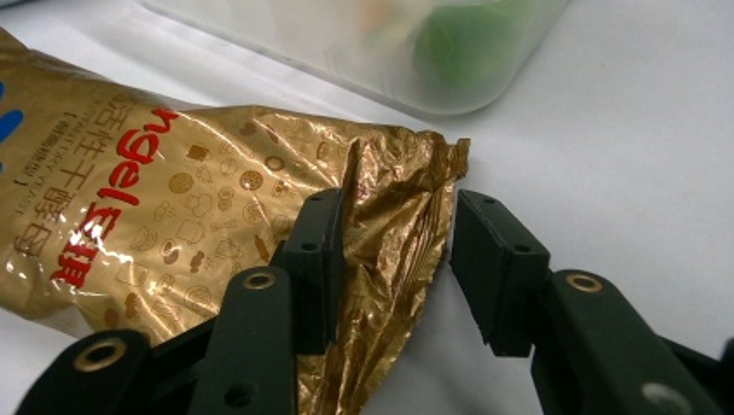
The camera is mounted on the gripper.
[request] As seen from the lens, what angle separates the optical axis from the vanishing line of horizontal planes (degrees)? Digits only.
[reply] 58
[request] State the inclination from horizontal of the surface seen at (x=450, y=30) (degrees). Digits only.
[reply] 89
